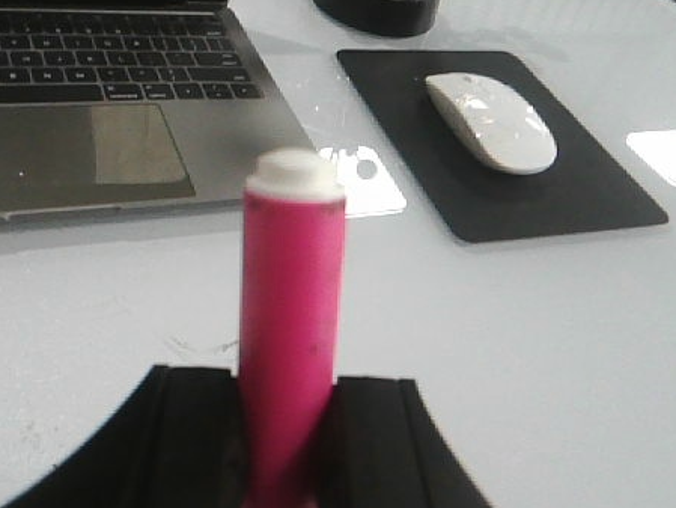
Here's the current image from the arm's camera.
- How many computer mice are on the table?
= One
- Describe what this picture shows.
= A black gripper holds a pink cylinder with a white tip above a white table, with a laptop and a white mouse on a black mouse pad behind it.
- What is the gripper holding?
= A pink cylinder with a white tip
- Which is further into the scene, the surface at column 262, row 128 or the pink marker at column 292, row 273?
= surface at column 262, row 128
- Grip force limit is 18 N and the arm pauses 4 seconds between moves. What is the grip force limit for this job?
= 18 N
